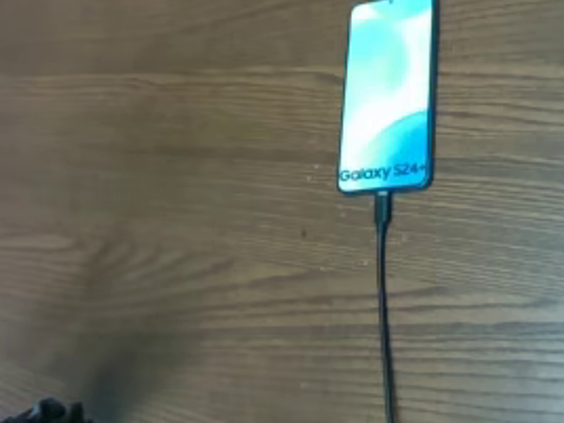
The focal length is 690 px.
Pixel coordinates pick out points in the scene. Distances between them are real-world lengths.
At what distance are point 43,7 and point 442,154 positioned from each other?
0.527 m

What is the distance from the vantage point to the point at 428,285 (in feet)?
1.504

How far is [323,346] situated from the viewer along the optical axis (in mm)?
496

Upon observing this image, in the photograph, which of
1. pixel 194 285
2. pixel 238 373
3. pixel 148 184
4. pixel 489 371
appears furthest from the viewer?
pixel 148 184

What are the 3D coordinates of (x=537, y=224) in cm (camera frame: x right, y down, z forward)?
(16.5, 0.9, 42.2)

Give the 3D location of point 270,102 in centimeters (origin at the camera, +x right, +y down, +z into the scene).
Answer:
(-0.7, -9.1, 58.1)

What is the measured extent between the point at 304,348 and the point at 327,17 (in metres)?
0.268

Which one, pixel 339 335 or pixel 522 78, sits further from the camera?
pixel 339 335

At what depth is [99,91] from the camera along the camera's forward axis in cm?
71.2

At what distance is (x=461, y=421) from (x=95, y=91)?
1.585ft

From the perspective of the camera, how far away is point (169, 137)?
64.0cm

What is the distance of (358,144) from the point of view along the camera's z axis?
0.511m

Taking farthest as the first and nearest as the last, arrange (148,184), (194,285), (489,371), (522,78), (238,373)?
1. (148,184)
2. (194,285)
3. (238,373)
4. (522,78)
5. (489,371)

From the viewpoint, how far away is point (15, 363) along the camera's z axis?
684mm

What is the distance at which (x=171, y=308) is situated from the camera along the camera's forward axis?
58.9 centimetres

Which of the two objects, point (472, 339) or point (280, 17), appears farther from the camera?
point (280, 17)

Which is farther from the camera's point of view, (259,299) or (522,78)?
(259,299)

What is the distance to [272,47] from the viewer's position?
0.596m

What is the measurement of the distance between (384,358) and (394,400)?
0.029 meters

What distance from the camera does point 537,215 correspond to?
0.424 metres

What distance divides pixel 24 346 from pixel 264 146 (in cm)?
29.8

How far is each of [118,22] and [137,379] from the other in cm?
35.3

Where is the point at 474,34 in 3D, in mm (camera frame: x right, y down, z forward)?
(141, -130, 483)
